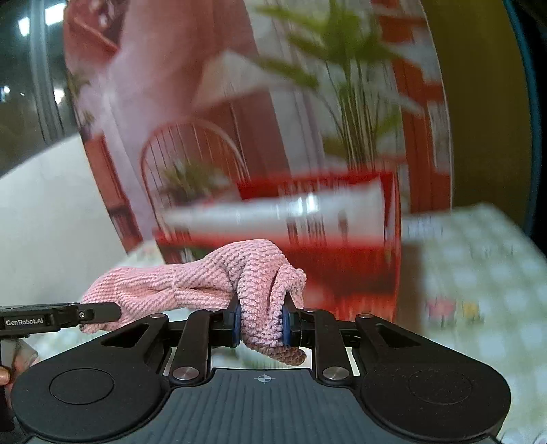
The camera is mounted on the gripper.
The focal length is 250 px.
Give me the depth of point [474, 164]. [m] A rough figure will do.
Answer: Depth: 0.41 m.
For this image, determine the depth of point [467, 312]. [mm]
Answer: Its depth is about 220 mm.
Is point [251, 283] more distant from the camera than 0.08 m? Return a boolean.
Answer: True
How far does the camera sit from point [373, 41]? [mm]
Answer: The depth is 369 mm.
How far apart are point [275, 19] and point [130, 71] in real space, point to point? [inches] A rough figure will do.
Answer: Around 19 in.
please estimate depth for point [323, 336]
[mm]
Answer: 74 mm or so.
